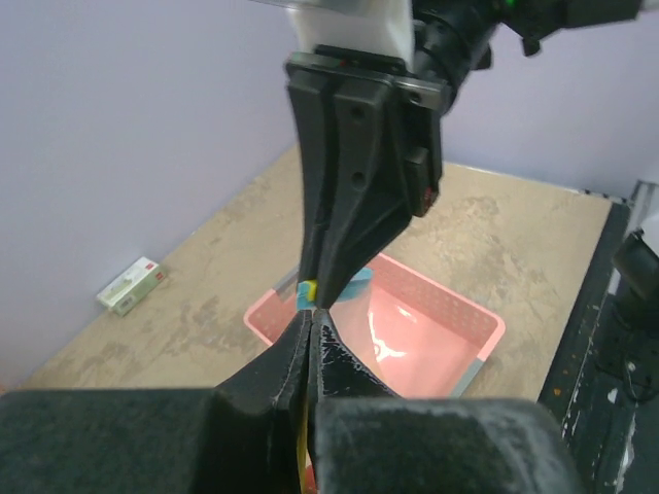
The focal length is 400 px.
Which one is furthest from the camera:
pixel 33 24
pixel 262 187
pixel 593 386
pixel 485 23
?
pixel 262 187

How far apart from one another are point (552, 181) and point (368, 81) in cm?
74.4

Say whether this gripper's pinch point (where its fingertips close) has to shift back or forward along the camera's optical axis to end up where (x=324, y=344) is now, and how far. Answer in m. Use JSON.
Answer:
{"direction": "back", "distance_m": 0.042}

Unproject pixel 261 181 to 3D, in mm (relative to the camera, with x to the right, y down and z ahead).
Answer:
(-171, -160, 932)

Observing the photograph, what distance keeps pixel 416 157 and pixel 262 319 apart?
17.17 inches

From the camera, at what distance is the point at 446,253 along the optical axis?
686 mm

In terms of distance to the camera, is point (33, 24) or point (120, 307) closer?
point (33, 24)

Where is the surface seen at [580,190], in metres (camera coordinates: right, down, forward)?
(0.452, -0.110, 0.731)

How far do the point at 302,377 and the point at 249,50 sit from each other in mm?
895

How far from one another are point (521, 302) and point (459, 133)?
1.323 feet

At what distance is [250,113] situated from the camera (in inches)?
35.16

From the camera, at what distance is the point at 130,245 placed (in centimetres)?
75.6

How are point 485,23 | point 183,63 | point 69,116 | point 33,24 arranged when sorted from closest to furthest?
1. point 485,23
2. point 33,24
3. point 69,116
4. point 183,63

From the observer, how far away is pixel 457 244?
69.6 cm

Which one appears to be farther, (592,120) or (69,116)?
(592,120)

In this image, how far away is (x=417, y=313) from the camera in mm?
611

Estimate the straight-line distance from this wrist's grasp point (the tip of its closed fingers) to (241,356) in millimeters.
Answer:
513

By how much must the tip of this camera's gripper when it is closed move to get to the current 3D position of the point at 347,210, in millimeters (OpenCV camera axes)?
(15, -45, 54)

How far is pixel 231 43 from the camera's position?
80.0 centimetres

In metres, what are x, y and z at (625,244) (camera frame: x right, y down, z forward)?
(0.344, -0.007, 0.469)

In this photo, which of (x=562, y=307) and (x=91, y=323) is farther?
(x=91, y=323)

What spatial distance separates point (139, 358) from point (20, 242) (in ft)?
0.840

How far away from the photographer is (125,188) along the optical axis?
71.8 centimetres

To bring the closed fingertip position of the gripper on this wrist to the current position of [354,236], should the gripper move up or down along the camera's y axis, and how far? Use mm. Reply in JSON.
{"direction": "up", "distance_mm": 33}

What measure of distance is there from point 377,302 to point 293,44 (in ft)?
2.154

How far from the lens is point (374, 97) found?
16.8cm

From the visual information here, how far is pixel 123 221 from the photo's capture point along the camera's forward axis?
0.733m
